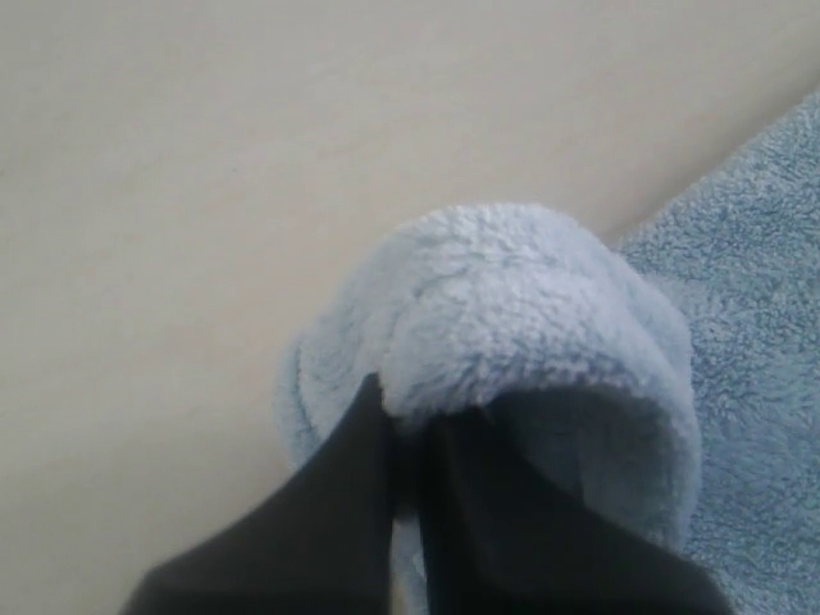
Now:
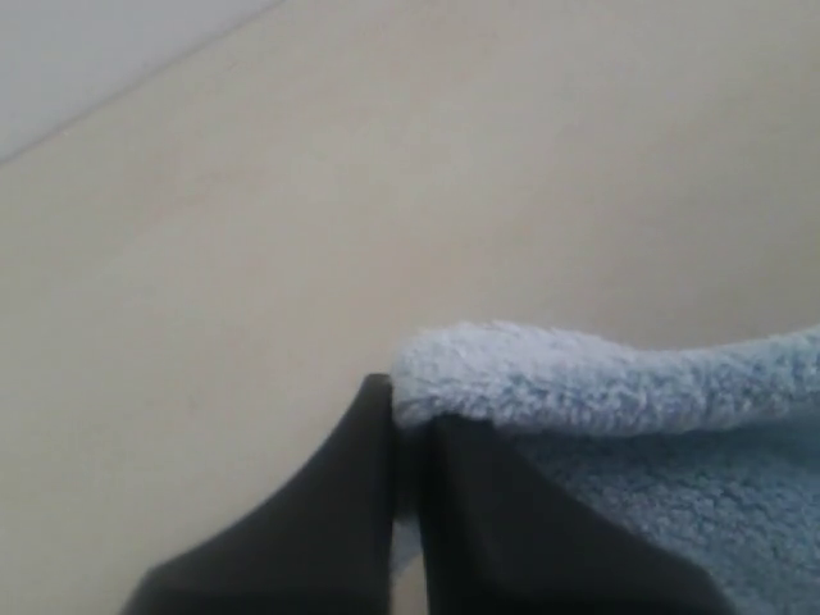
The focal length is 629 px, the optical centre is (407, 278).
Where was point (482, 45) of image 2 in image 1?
out of view
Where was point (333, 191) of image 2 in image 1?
out of view
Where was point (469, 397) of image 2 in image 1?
moved
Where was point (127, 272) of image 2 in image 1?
out of view
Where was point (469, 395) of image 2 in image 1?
moved
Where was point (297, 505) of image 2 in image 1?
on the gripper
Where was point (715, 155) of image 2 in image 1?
out of view
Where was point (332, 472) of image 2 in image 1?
on the gripper
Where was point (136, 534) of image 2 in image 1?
out of view
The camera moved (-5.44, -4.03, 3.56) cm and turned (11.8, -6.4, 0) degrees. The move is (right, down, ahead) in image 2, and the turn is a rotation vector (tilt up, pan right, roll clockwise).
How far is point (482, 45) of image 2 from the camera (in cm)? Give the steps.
In image 1: out of view, so can't triangulate
Estimated depth ≈ 29.5 cm
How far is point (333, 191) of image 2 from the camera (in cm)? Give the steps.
In image 1: out of view, so can't triangulate
Estimated depth ≈ 28.8 cm
